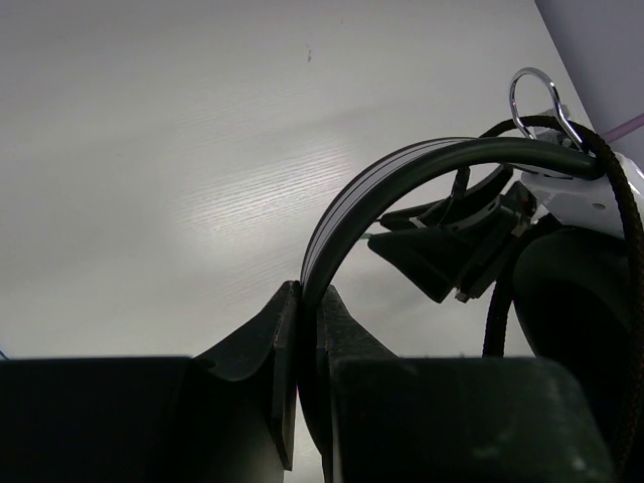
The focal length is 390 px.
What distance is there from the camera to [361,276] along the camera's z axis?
1.615 ft

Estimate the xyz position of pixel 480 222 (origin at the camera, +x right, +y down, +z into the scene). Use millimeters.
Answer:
(115, -18, 289)

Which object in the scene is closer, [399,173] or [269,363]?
[269,363]

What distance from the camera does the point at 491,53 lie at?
63.0cm

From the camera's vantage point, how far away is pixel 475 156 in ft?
0.385

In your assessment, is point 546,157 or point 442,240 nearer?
point 546,157

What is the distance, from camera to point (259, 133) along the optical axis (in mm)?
483

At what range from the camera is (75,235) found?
401 millimetres

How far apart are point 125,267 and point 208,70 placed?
0.254 meters

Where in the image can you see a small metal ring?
[535, 96]

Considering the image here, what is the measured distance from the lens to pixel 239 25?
1.641 feet

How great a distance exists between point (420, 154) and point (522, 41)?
694mm

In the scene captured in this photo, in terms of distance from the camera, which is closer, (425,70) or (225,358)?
(225,358)

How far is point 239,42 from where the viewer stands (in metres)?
0.496

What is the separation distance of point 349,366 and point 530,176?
146 mm

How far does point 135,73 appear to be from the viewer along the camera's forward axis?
44.9cm

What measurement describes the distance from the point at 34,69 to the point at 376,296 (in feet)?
1.501

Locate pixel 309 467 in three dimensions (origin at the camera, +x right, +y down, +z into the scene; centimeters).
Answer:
(-1.7, 24.4, 43.3)
